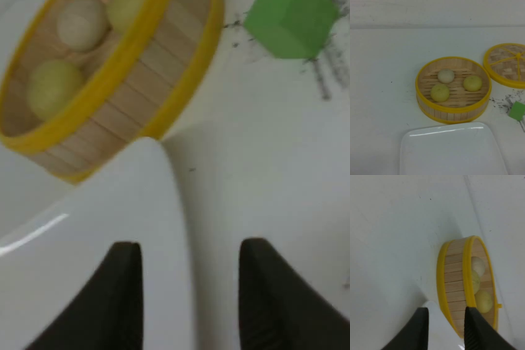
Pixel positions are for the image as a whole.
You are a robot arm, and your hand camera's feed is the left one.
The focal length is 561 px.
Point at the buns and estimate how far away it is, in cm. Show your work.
Pixel: (81, 23)
Edges: (75, 0), (89, 50)
Span in pixels = √((89 − 75)² + (50 − 0)²) = 52 px
Physical span ≈ 4.5 cm
Depth = focal length × physical span / span in pixels = 561 × 4.5 / 52 = 48.5 cm
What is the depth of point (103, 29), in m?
0.503
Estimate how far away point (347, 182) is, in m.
0.264
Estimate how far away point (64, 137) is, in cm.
39.8
